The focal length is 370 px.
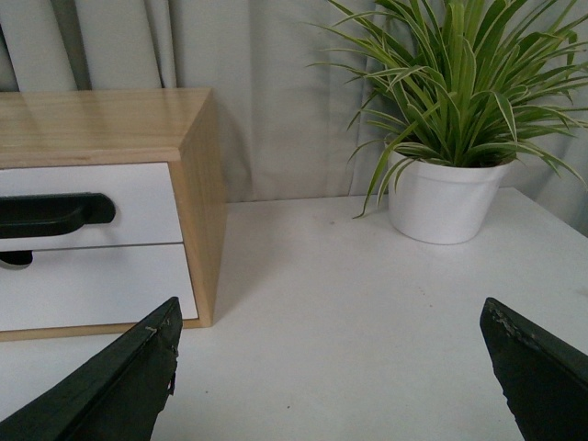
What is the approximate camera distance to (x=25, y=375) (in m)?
0.36

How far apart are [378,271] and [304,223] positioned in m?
0.16

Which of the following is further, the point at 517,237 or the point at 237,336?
the point at 517,237

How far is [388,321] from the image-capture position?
1.371 feet

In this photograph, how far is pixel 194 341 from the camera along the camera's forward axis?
1.284 ft

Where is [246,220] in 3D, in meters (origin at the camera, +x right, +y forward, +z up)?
(-0.080, 0.613, 0.008)

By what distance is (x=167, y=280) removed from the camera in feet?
1.20

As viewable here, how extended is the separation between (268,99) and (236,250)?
23.8 cm

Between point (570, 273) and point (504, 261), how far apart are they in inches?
3.13

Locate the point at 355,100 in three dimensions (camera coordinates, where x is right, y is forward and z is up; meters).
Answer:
(0.096, 0.577, 0.196)

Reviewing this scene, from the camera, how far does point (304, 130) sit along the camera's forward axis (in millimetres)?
601

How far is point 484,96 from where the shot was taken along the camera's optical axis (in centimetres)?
41.8

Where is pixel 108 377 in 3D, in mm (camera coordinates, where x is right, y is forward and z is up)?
(-35, 69, -29)

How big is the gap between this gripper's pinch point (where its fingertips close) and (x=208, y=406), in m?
0.28

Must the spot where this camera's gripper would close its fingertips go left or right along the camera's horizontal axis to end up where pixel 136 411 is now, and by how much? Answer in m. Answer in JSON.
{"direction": "left", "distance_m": 0.041}

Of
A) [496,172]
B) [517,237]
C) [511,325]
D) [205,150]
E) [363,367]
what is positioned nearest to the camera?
[511,325]

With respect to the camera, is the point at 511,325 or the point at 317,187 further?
the point at 317,187

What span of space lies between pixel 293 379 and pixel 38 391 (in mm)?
241

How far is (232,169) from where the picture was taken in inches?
24.36

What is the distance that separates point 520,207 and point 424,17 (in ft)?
1.19

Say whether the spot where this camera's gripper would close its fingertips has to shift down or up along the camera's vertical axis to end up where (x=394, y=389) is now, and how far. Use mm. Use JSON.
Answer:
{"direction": "down", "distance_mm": 133}

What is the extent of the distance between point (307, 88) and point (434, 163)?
224 mm

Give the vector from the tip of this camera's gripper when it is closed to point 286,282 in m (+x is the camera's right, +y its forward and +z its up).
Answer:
(-0.019, 0.376, -0.052)

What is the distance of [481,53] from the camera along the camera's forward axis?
0.42m

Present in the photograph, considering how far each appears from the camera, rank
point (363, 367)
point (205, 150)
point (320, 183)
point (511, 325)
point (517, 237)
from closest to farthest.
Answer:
point (511, 325)
point (363, 367)
point (205, 150)
point (517, 237)
point (320, 183)

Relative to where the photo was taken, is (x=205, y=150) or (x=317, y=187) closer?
(x=205, y=150)

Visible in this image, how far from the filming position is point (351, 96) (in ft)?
1.88
